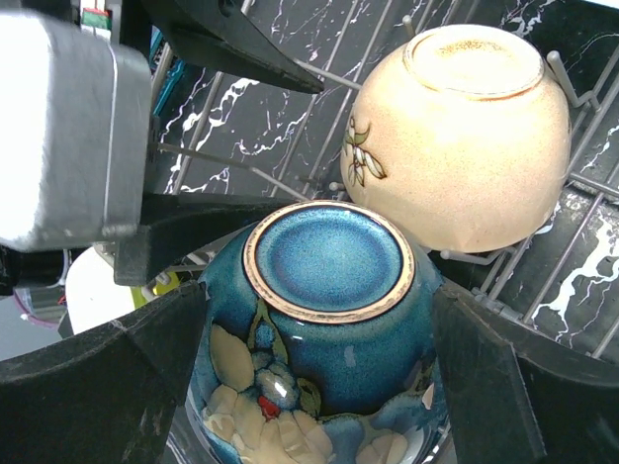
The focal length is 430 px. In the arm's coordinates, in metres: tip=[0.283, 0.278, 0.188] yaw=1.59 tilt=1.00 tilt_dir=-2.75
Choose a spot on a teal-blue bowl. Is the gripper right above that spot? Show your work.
Teal-blue bowl: pixel (325, 297)
Where the gripper would land: (317, 292)
Gap right in the picture ≈ 0.008 m
Gap up in the picture ≈ -0.001 m
Picture right, in the arm's axes = (cos(yaw), sin(yaw)) = (cos(1.59), sin(1.59)) = (-0.019, 1.000)
Picture up, in the arm's axes = (-sin(yaw), cos(yaw)) = (-1.000, -0.019)
Move = gap right · picture right + gap up · picture up = 0.008 · (-0.019, 1.000) + (-0.001) · (-1.000, -0.019) = (0.001, 0.008) m
Target = tip + move = (0.283, 0.278) + (0.001, 0.008) = (0.284, 0.286) m
Distance to move = √(0.001² + 0.008²) = 0.008 m
Lined up (within 0.02 m)? 0.008 < 0.02, so yes
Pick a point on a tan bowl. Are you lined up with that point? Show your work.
Tan bowl: pixel (459, 139)
Where the gripper would land: (317, 292)
Gap right in the picture ≈ 0.040 m
Gap up in the picture ≈ 0.058 m
Picture right, in the arm's axes = (cos(yaw), sin(yaw)) = (cos(1.59), sin(1.59)) = (-0.019, 1.000)
Picture up, in the arm's axes = (-sin(yaw), cos(yaw)) = (-1.000, -0.019)
Move = gap right · picture right + gap up · picture up = 0.040 · (-0.019, 1.000) + 0.058 · (-1.000, -0.019) = (-0.059, 0.039) m
Target = tip + move = (0.283, 0.278) + (-0.059, 0.039) = (0.224, 0.317) m
Distance to move = √((-0.059)² + 0.039²) = 0.071 m
Lined up (within 0.02 m)? 0.071 ≥ 0.02, so no
